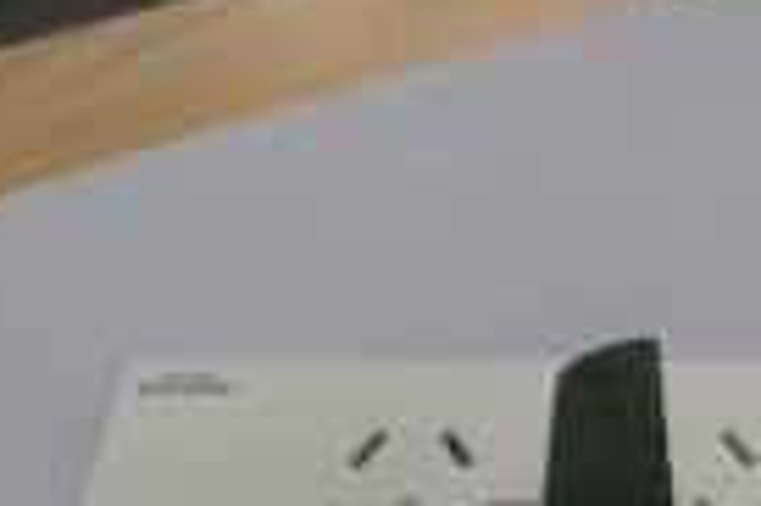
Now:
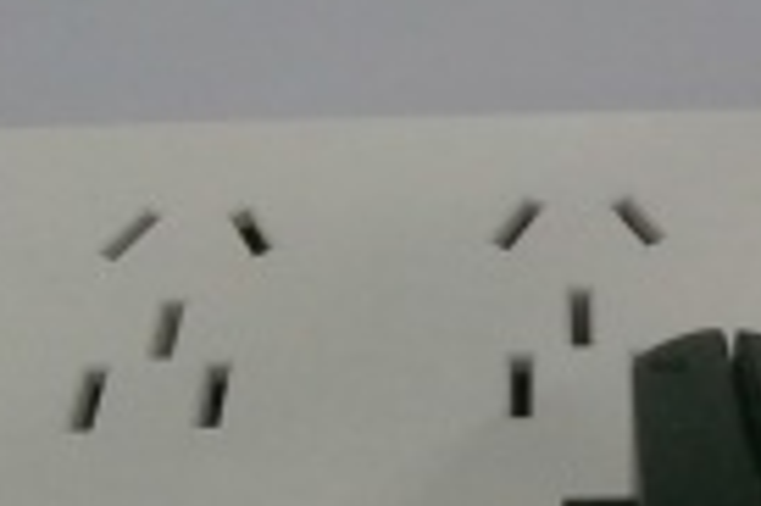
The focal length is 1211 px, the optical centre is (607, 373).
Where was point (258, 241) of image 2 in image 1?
[463, 456]
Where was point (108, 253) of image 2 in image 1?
[353, 461]
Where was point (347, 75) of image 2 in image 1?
[482, 302]
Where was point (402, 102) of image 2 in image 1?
[527, 327]
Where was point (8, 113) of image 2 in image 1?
[217, 327]
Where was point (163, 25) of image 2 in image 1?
[332, 255]
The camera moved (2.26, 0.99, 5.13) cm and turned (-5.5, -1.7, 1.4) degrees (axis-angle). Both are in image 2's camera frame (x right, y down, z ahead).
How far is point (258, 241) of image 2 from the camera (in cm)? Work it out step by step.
Same point in image 1: (463, 456)
Lens distortion: small
Corrected for the turn = (463, 456) rotated by (5.5, 1.7, -1.4) degrees = (500, 343)
Parallax in x = 500 - 258 = 242 px
Pixels from centre = 500 - 607 = -107 px
Depth = (focal length · move right - pixels from centre · move ahead) / parallax = (1211 · 2.26 - (-107) · 5.13) / 242 = (2736.86 - (-548.91)) / 242 = 3285.77 / 242 = 13.6 cm
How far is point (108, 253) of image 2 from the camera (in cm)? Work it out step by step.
Same point in image 1: (353, 461)
Lens distortion: small
Corrected for the turn = (353, 461) rotated by (5.5, 1.7, -1.4) degrees = (392, 350)
Parallax in x = 392 - 108 = 284 px
Pixels from centre = 392 - 607 = -215 px
Depth = (focal length · move right - pixels from centre · move ahead) / parallax = (1211 · 2.26 - (-215) · 5.13) / 284 = (2736.86 - (-1102.95)) / 284 = 3839.81 / 284 = 13.5 cm
